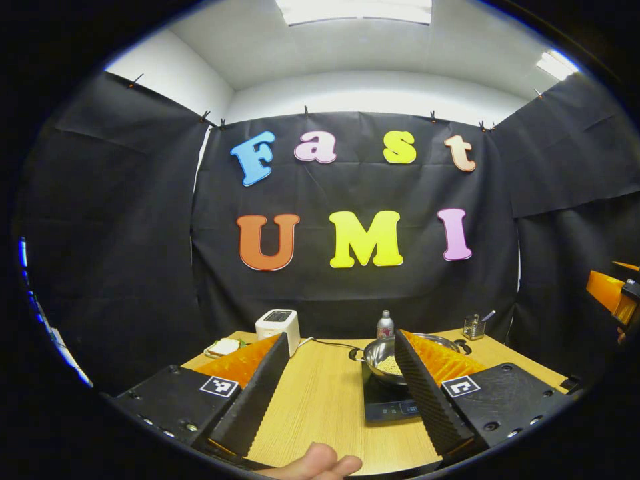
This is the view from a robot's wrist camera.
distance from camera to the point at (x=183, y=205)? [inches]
Roughly 36.1 in from the viewpoint.
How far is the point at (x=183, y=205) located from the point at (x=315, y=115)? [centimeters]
91.5 cm
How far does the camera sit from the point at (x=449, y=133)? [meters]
Close to 0.965 m.
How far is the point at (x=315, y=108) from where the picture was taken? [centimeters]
Somewhere near 122.5 cm.
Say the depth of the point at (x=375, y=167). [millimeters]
The depth is 981 mm.
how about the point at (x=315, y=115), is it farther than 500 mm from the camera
yes
